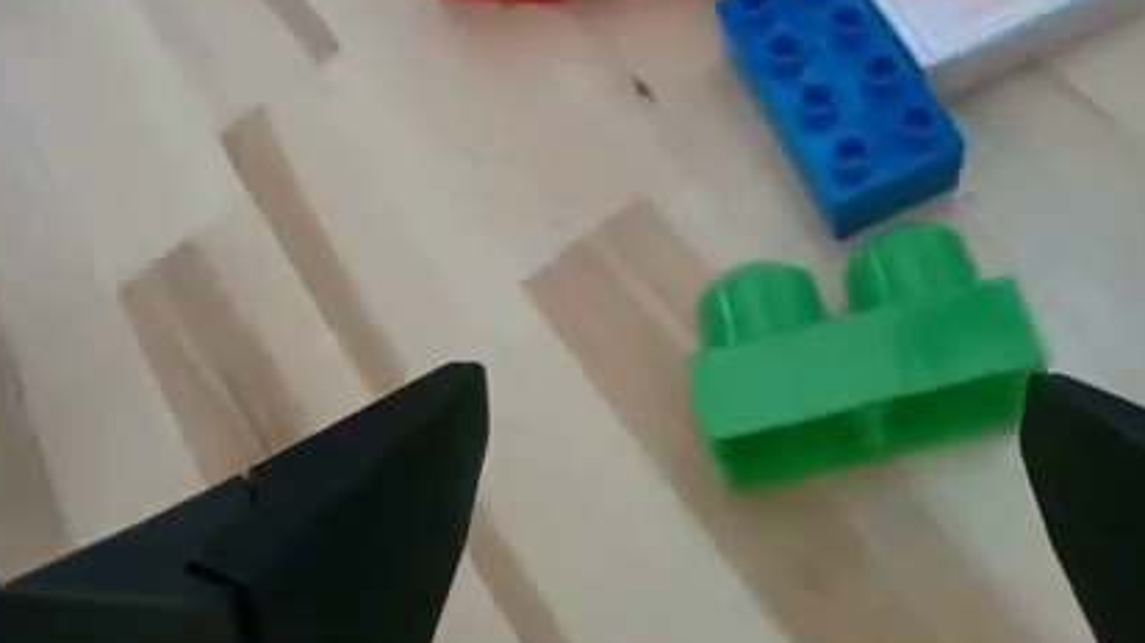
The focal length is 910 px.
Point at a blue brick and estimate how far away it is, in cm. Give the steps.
Pixel: (827, 67)
Edges: (776, 129), (908, 53)
Apparent span = √((908 − 776)² + (129 − 53)²) = 152 px
Physical span ≈ 3.4 cm
Depth = focal length × physical span ÷ apparent span = 910 × 3.4 ÷ 152 = 20.4 cm
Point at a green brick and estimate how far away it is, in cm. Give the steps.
Pixel: (827, 394)
Edges: (693, 391), (1027, 311)
Apparent span = √((1027 − 693)² + (391 − 311)²) = 343 px
Physical span ≈ 6.3 cm
Depth = focal length × physical span ÷ apparent span = 910 × 6.3 ÷ 343 = 16.7 cm
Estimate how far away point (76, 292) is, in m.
0.244
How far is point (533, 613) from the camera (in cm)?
18.8
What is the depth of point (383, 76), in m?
0.257
